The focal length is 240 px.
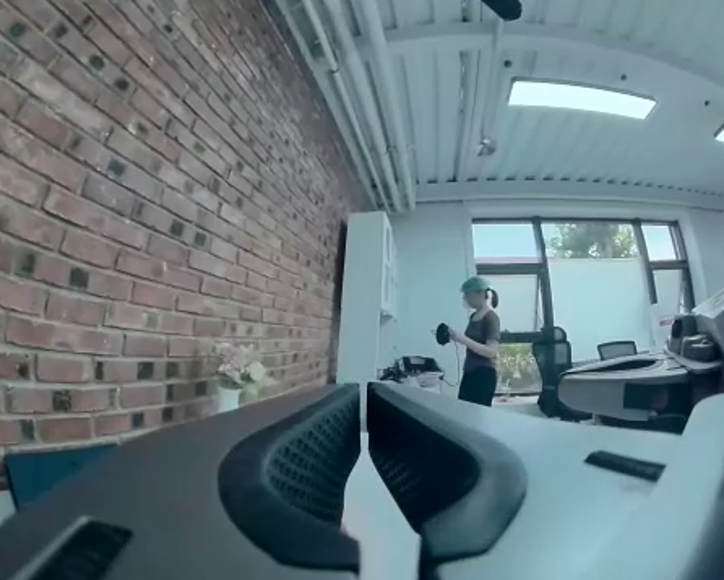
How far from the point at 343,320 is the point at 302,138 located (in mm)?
1142

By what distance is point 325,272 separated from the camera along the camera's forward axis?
1541 mm

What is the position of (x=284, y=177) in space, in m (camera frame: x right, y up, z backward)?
(-0.359, 0.513, -1.030)

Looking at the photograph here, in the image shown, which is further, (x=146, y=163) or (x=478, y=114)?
(x=478, y=114)

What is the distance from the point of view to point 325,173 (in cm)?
147.8

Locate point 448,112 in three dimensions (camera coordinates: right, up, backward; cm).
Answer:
(80.2, 160.1, -182.8)

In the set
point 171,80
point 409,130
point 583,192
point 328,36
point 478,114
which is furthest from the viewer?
point 583,192

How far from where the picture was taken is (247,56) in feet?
2.150

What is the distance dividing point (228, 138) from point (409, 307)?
2492 mm

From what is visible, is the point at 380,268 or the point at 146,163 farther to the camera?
the point at 380,268

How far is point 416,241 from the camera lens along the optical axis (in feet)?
9.714

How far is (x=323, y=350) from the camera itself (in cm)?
153.4

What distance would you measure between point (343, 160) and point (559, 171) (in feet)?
9.159

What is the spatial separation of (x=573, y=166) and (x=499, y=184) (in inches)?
40.06

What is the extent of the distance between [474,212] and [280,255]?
2.813m

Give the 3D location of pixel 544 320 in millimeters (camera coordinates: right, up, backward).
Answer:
(2378, -451, -2789)

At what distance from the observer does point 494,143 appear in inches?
67.47

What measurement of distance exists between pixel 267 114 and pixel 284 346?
1030 mm

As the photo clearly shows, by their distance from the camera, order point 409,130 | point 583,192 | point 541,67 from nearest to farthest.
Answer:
point 541,67
point 409,130
point 583,192

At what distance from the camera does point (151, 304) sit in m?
0.489

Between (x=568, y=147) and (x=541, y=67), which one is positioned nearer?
(x=541, y=67)

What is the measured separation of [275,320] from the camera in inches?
40.10

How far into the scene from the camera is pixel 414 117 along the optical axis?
1.922 metres
